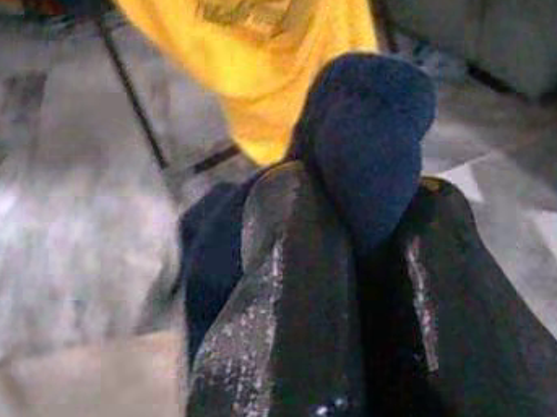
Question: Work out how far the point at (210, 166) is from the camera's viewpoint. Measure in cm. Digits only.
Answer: 119.9

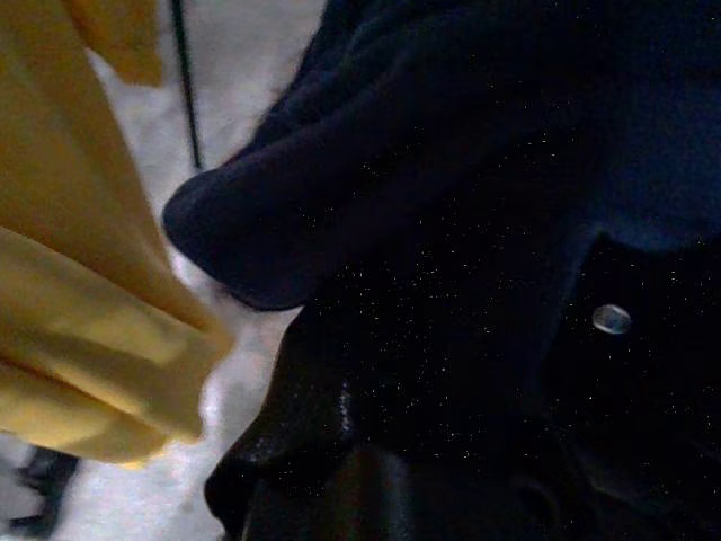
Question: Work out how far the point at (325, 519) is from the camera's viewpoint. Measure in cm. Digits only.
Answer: 5.5

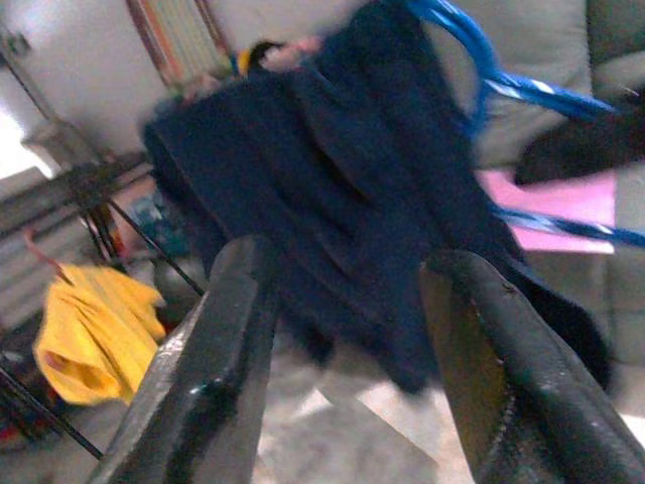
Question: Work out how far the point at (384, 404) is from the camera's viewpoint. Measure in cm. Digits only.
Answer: 107.2

